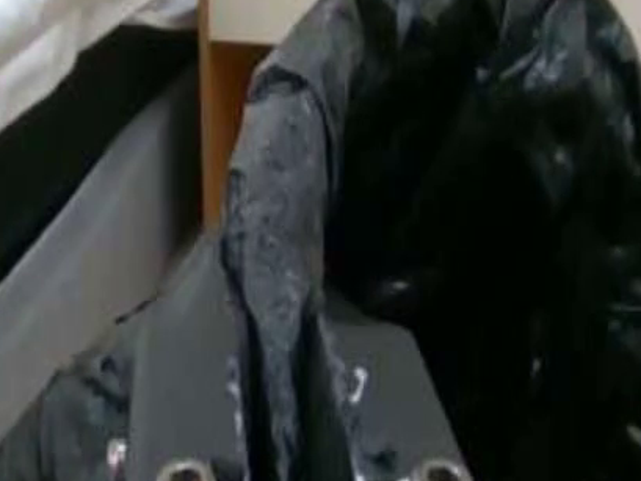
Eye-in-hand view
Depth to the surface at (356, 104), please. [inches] 6.9in
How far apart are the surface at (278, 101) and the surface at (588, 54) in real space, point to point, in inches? 4.8in
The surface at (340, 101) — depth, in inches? 6.3in
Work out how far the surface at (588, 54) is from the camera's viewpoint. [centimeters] 23.3cm
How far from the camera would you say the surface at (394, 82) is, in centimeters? 18.8cm
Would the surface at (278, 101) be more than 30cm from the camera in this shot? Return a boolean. false
